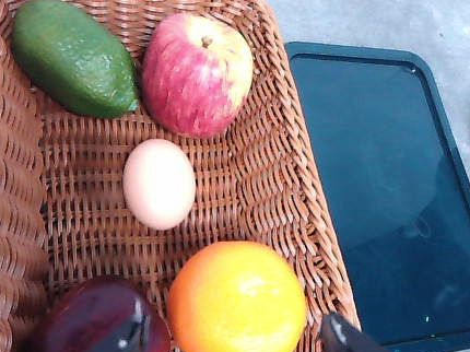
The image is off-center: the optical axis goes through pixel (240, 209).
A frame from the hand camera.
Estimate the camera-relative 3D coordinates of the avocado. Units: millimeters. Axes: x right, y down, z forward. -96, -89, 291
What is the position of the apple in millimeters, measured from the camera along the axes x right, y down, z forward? -26, -80, 295
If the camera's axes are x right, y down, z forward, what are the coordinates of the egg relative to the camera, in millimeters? -48, -15, 293
